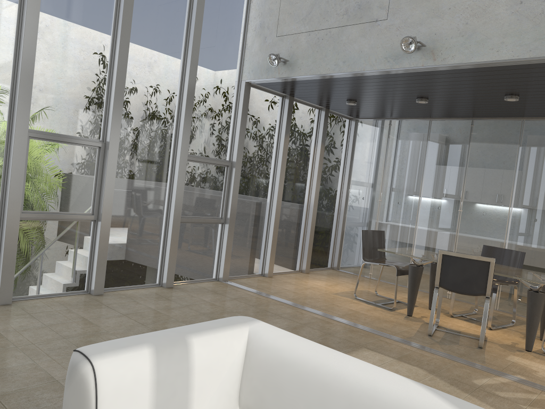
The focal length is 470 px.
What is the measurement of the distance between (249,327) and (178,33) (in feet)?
14.0

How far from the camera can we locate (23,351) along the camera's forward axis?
3353 millimetres

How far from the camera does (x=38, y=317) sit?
4108mm

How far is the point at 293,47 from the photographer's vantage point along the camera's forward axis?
5.70 meters

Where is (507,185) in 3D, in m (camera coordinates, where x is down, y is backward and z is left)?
(-0.27, -6.62, -3.29)

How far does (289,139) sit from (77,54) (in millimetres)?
3375

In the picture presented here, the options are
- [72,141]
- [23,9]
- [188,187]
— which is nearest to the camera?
[23,9]

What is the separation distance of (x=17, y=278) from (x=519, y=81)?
526 centimetres

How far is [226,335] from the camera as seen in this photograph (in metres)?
2.14

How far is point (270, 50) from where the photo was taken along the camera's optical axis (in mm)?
5947

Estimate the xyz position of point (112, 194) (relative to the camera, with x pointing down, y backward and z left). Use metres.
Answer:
(-0.11, -4.99, 1.70)

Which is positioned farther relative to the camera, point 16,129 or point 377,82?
point 377,82

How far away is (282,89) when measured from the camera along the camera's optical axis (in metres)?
6.48

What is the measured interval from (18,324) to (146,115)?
2545 mm

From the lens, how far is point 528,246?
252 inches

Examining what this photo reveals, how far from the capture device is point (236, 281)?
646 centimetres

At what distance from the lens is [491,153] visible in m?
6.76

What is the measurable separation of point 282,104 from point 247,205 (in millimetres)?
1599

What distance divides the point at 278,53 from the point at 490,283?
11.8 feet

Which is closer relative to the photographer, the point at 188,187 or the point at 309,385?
the point at 309,385

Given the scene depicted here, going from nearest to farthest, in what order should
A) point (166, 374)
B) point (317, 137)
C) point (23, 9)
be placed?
1. point (166, 374)
2. point (23, 9)
3. point (317, 137)

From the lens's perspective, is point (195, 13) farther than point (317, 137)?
No

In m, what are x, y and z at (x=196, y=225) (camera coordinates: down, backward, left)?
(0.26, -6.05, 0.97)
